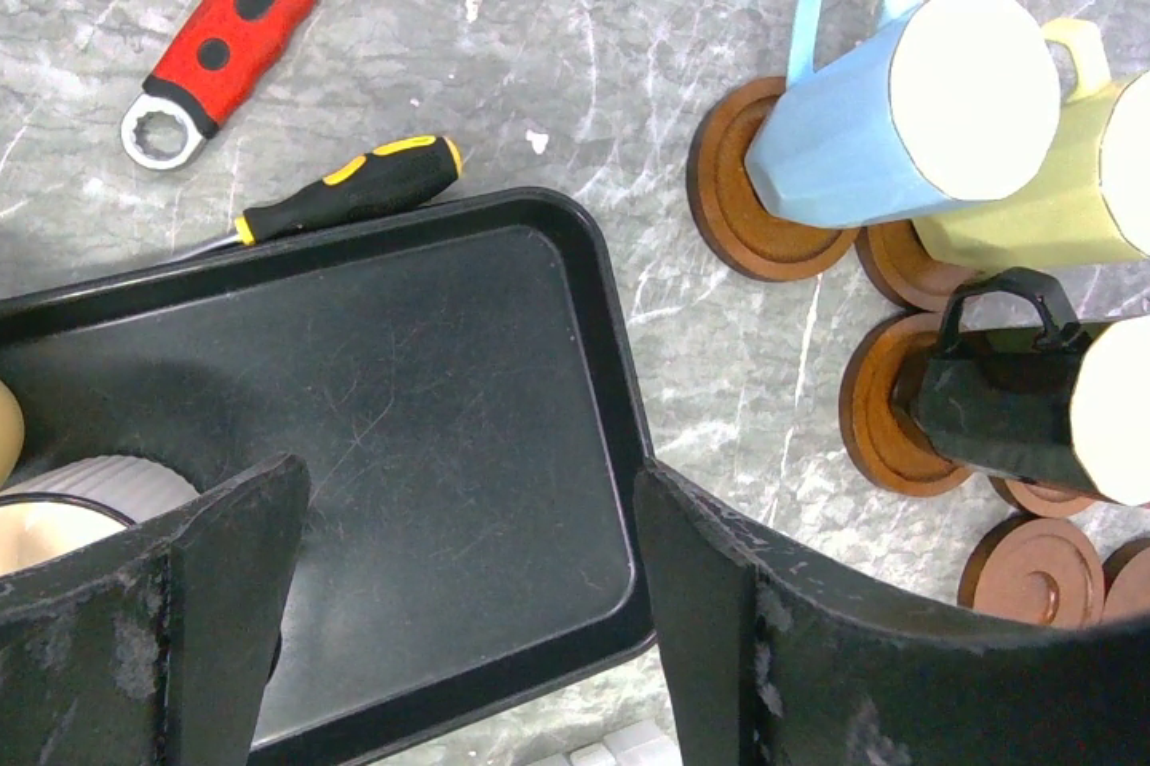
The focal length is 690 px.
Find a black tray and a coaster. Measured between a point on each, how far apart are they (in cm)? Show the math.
Black tray: pixel (396, 347), depth ≈ 33.4 cm
Coaster: pixel (890, 454), depth ≈ 40.1 cm
Difference across the image ≈ 28.5 cm
Depth difference = 40.1 - 33.4 = 6.7 cm
Total distance = √(difference across the image² + depth difference²) = √(28.5² + 6.7²) = 29.3 cm
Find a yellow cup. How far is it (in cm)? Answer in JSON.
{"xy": [1088, 214], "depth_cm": 29.8}
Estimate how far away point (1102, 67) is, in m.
0.299
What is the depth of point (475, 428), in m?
0.346
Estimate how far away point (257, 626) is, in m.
0.119
